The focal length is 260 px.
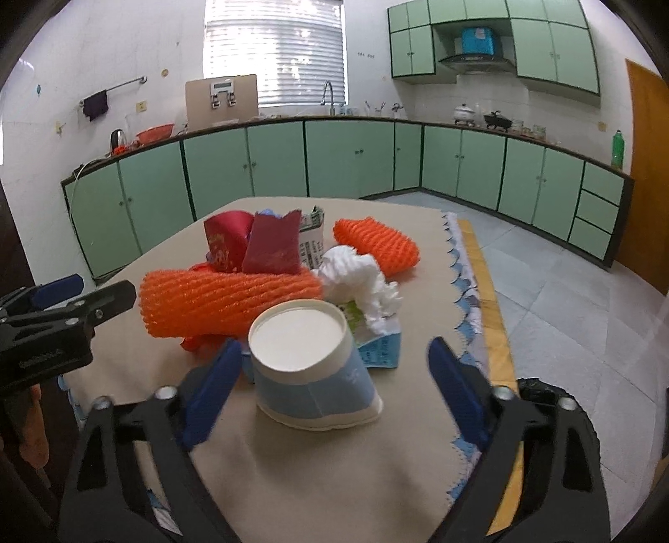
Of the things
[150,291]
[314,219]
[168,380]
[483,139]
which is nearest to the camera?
[150,291]

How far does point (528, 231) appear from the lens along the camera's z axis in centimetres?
166.4

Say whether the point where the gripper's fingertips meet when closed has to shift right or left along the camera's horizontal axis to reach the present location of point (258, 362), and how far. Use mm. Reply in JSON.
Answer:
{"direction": "left", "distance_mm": 37}

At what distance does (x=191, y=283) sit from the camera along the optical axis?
149 mm

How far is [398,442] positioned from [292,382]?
0.085 m

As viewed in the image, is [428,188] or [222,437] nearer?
[222,437]

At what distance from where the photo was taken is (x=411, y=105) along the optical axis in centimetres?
259.1

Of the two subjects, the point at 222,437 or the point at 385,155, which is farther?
the point at 385,155

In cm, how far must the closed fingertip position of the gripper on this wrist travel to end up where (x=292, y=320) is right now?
2.7

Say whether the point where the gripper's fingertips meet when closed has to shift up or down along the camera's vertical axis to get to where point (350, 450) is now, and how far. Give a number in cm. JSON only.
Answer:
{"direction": "down", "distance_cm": 7.2}

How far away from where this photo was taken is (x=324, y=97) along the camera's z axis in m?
1.962

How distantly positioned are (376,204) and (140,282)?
0.464m

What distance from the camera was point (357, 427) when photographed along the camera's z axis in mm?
144

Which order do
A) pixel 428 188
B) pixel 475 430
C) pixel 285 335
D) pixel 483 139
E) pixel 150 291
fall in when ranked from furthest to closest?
pixel 428 188
pixel 483 139
pixel 150 291
pixel 285 335
pixel 475 430

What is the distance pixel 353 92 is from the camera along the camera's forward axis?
7.103ft

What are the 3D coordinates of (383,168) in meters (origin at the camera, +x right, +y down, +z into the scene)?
(0.432, -0.956, 2.172)

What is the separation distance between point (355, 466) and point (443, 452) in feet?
0.181

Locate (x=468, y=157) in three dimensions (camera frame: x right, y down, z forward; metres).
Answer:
(1.205, -1.058, 1.926)

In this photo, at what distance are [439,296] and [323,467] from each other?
19.7 cm

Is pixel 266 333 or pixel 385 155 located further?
pixel 385 155

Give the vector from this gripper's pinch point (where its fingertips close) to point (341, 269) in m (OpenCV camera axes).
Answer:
(0.002, -0.039, 0.033)

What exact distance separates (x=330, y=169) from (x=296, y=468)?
6.577 ft

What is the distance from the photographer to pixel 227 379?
91 millimetres

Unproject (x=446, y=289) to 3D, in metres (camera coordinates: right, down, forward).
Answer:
(0.120, 0.017, 0.260)

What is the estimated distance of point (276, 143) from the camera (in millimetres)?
1569

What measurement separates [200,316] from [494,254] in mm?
1611

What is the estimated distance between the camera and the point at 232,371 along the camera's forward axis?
3.79 inches
